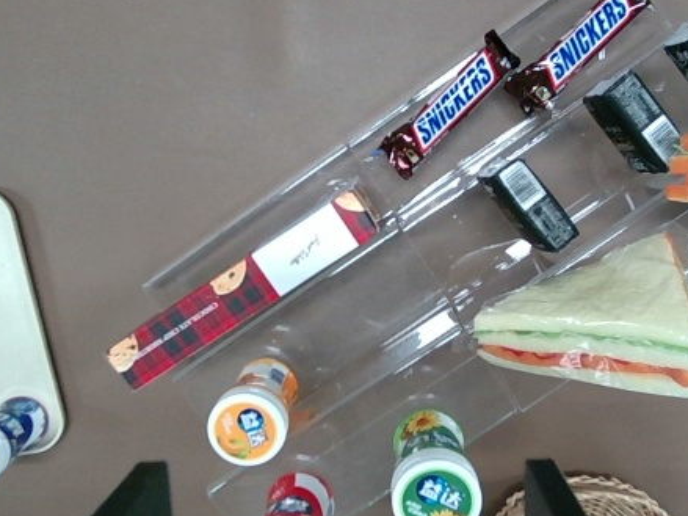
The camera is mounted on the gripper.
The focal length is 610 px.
Seen from the camera, of the greenish-white wedge sandwich at column 604, row 319 and the spot at column 615, row 151 the further one is the spot at column 615, row 151.
Weighing the spot at column 425, row 485 against the spot at column 50, row 337 for camera distance, the nearer is the spot at column 425, row 485.
The 3D distance between the greenish-white wedge sandwich at column 604, row 319 and the spot at column 615, row 151 comes to 25.3 cm.
In the real scene, the spot at column 557, row 160 and the spot at column 425, row 485 are separated by 32.6 cm, point to point.
Measured in 3D, the distance from the spot at column 50, row 337 to the spot at column 209, row 256 is 18.1 cm.
